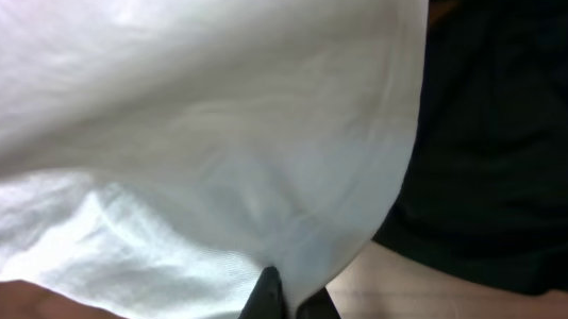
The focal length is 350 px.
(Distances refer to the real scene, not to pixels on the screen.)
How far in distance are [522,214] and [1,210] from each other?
389mm

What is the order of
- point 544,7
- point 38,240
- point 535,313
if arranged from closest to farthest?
point 544,7 → point 38,240 → point 535,313

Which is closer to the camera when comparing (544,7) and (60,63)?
(544,7)

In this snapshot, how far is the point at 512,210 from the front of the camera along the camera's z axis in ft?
0.839

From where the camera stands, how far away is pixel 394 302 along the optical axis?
30.3 centimetres

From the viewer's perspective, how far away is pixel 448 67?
0.249 meters

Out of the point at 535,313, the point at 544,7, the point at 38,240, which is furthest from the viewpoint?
the point at 535,313

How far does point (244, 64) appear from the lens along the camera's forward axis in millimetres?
265

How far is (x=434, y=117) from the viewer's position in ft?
0.849

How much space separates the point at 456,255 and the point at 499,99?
12.6cm

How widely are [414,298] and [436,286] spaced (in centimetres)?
2.2

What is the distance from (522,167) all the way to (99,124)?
1.073 ft

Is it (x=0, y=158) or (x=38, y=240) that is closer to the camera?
(x=38, y=240)

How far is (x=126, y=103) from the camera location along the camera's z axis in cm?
28.3

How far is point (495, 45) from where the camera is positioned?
0.236 metres

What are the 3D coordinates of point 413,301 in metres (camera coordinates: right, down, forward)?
(0.114, 0.125, 0.299)

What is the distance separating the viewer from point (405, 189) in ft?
0.899

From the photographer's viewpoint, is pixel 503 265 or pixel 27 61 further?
pixel 27 61

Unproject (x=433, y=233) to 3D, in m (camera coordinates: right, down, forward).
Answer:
(0.122, 0.060, 0.277)

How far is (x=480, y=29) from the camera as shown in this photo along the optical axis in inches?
9.35

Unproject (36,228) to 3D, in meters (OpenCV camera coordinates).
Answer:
(-0.178, 0.049, 0.249)

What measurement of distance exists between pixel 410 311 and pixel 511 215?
11.9 centimetres

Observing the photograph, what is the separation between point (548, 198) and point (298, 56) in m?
0.211
